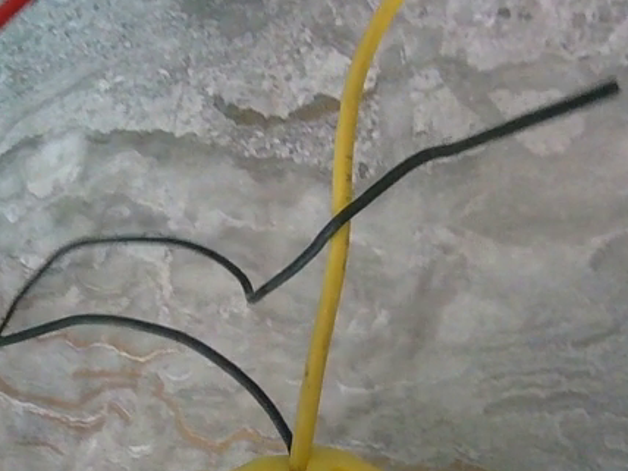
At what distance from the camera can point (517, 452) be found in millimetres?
99

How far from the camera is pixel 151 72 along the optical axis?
0.147 metres

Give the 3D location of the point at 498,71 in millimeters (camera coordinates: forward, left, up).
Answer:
(110, -34, 31)

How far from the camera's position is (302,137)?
0.412ft

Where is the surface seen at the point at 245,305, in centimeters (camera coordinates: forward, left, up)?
(12.6, 1.5, -1.6)

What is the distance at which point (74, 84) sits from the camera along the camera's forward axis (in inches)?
6.23

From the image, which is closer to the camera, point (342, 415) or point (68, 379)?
point (342, 415)

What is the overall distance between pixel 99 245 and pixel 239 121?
0.050m

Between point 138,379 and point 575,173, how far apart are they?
10.5 cm

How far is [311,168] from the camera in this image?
124 millimetres

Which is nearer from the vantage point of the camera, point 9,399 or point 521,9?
point 521,9

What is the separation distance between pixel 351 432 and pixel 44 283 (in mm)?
95

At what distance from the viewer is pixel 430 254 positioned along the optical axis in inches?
4.35

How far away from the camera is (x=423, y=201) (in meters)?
0.113

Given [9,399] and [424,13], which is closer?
[424,13]

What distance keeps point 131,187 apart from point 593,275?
10.6 centimetres

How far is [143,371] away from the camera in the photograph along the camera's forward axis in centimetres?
13.6
